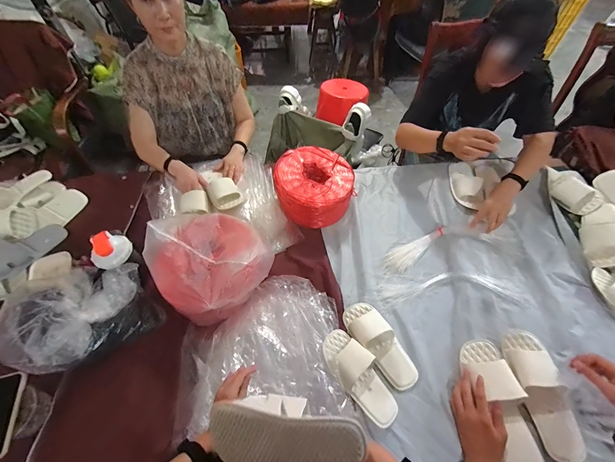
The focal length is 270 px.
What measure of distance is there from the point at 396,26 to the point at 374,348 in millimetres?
2327

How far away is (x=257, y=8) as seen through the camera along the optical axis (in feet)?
6.786

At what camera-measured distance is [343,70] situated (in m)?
2.284

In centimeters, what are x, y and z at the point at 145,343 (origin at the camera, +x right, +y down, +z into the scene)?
(-42.7, 29.6, 72.1)

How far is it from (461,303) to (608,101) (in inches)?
46.91

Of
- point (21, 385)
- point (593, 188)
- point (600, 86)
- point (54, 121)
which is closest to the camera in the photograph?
point (21, 385)

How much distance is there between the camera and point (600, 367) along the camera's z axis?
609 mm

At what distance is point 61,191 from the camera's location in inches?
38.03

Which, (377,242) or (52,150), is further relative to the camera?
(52,150)

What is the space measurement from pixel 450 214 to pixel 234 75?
92.7cm

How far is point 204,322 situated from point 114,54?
1.921 meters

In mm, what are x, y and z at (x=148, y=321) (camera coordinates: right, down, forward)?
(-426, 243, 731)

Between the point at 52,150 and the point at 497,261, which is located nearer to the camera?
the point at 497,261

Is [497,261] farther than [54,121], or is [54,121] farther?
[54,121]

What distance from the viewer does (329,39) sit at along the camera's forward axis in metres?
2.414

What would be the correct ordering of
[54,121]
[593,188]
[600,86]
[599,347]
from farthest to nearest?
1. [54,121]
2. [600,86]
3. [593,188]
4. [599,347]

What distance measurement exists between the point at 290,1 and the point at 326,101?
1337 mm

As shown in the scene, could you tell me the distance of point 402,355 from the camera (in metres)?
0.705

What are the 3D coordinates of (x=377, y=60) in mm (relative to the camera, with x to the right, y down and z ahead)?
(562, -1362, 2198)

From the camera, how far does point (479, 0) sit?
152.1cm

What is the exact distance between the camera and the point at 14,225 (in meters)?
0.815

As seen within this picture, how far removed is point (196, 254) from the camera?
0.713 m

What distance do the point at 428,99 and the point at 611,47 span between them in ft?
2.842
